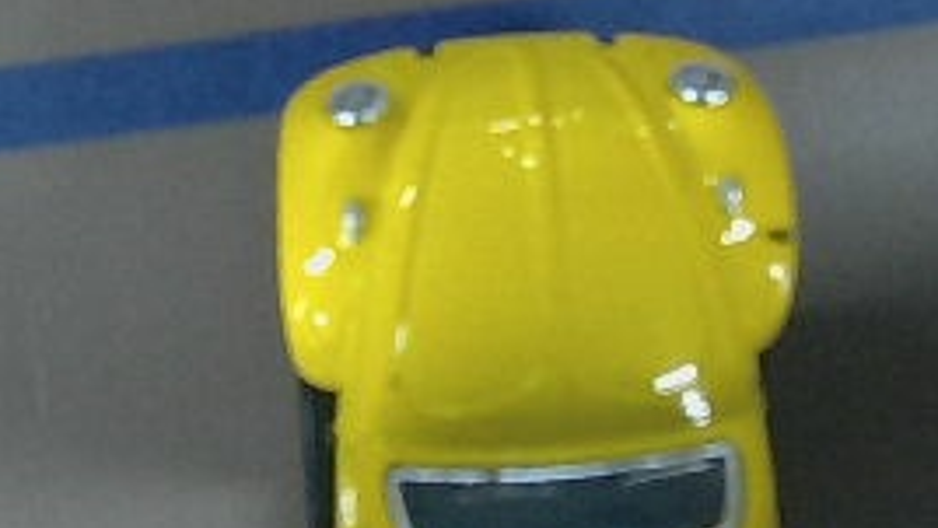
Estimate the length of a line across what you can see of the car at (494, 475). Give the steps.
Real span: about 3.8 cm
Edges: (330, 479), (771, 469)
Span in the image = sqrt((771 - 330)^2 + (479 - 469)^2) = 441 px
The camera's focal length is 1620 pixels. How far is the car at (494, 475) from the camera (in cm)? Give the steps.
Distance from the camera = focal length * real span / span in the image = 1620 * 3.8 / 441 = 14.0 cm
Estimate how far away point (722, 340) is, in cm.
14.0
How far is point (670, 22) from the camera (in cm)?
19.7
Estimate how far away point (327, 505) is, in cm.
16.5
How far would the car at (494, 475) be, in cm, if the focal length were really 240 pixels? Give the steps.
Distance from the camera = focal length * real span / span in the image = 240 * 3.8 / 441 = 2.1 cm
